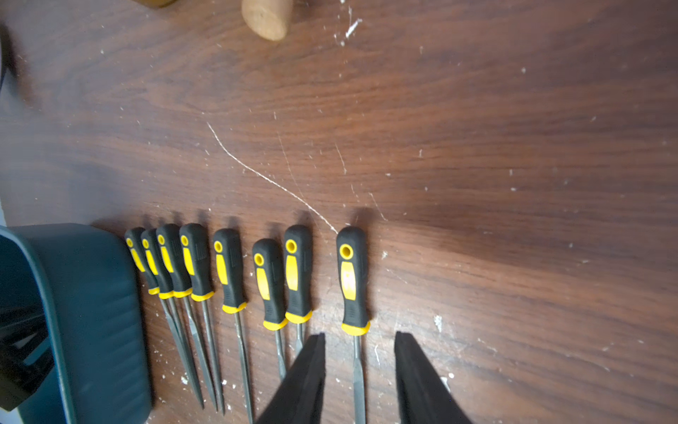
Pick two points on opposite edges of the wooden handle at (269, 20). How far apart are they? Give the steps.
Physical span ≈ 2.3 cm
Endpoints: (244, 20), (290, 20)
Apparent span = 290 - 244 = 46 px
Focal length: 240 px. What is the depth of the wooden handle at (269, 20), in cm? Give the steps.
Distance from the camera = focal length · physical span / apparent span = 240 · 2.3 / 46 = 12.0 cm
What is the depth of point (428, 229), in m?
0.13
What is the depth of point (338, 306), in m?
0.16
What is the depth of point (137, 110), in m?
0.22
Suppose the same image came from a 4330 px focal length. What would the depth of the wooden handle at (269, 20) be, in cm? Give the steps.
Distance from the camera = focal length · physical span / apparent span = 4330 · 2.3 / 46 = 216.5 cm
